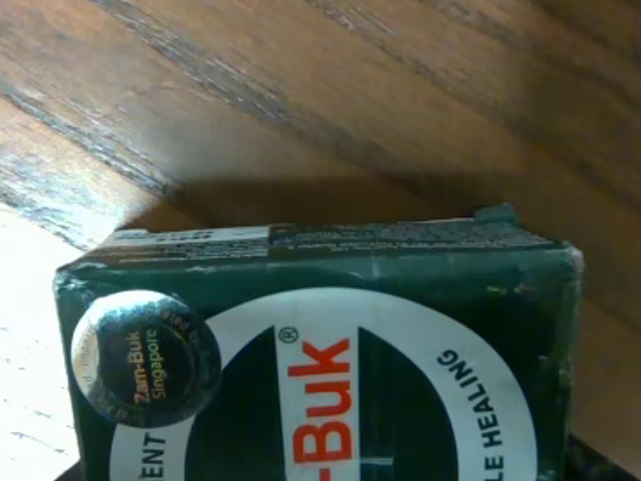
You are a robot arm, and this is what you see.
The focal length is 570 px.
pixel (46, 262) vs pixel (100, 443) nearer = pixel (100, 443)
measured distance pixel (575, 157) to pixel (100, 443) = 7.9 centimeters
depth to pixel (101, 100) = 8.3 centimeters
pixel (269, 152) z distance from camera = 8.6 centimeters
range pixel (101, 100) to pixel (269, 152) = 2.6 centimeters
pixel (575, 157) depth value = 8.9 centimeters
pixel (316, 101) z distance from camera = 8.5 centimeters
estimated depth of pixel (11, 307) = 8.8 centimeters
